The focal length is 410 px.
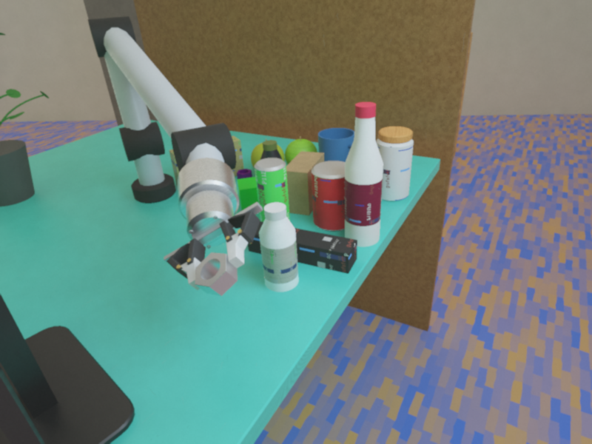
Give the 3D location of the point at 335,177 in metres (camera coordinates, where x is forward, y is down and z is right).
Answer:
(0.689, -0.075, 0.066)

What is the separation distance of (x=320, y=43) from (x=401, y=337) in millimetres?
966

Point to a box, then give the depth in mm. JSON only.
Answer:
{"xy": [302, 181], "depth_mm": 768}

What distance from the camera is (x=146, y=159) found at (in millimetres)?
855

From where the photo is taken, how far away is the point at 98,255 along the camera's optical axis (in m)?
0.72

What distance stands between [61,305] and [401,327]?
112.0 centimetres

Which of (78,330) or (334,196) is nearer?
(78,330)

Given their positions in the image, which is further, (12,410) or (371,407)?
(371,407)

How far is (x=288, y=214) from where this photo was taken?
28.69 inches

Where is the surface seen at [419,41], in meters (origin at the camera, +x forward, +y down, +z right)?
(1.007, -0.442, 0.301)

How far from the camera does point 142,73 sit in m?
0.69

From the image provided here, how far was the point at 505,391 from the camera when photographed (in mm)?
1192

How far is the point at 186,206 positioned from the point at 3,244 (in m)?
0.50

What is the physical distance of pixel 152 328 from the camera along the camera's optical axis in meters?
0.56

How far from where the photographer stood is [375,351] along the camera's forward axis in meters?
1.35

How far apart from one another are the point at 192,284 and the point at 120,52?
20.57 inches

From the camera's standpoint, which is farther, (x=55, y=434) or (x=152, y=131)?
(x=152, y=131)

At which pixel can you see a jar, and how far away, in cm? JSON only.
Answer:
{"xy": [395, 161], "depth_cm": 78.1}

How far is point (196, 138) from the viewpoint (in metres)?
0.56

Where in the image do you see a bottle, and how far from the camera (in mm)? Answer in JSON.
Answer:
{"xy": [278, 249], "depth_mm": 568}
